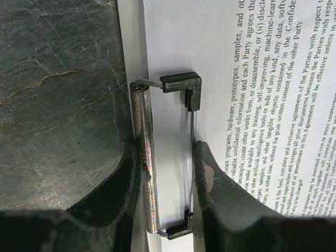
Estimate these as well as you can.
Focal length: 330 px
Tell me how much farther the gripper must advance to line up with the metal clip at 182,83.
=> 0.9 cm more.
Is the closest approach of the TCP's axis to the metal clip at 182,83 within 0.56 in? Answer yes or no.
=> No
